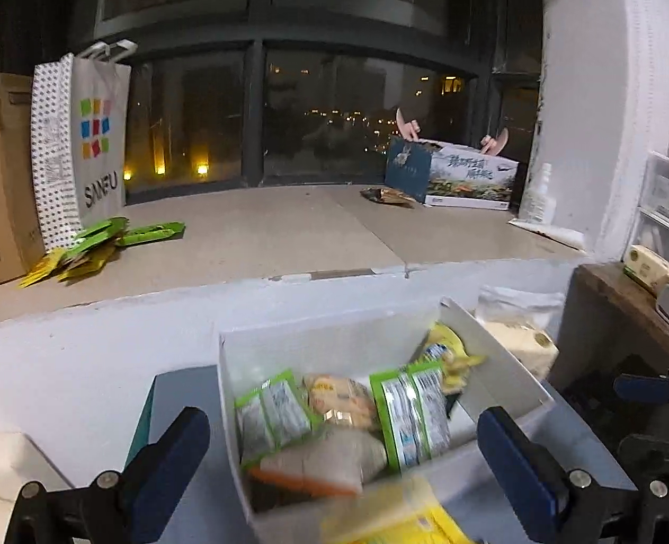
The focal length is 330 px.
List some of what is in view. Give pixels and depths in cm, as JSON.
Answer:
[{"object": "open white cardboard box", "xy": [502, 361], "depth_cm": 31.4}]

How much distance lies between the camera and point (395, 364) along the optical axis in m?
0.429

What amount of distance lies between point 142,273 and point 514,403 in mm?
504

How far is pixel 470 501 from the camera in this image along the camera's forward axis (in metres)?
0.259

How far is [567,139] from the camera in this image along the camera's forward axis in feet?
2.098

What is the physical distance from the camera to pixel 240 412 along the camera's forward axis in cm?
30.8

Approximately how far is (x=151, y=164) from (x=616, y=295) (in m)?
1.183

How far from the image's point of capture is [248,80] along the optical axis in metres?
0.737

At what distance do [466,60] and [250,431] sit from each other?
1132 millimetres

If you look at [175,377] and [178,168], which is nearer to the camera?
[175,377]

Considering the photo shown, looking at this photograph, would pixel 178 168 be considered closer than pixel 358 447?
No

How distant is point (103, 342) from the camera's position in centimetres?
36.2

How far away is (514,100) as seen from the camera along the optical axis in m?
0.835

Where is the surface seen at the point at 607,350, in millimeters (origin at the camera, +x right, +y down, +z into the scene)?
(1084, 267, 926)

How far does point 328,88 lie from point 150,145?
0.517m

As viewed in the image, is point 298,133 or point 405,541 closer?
point 405,541

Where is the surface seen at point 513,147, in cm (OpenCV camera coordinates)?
(55.5, -41.4, 86.8)

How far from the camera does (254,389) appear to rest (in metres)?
0.362
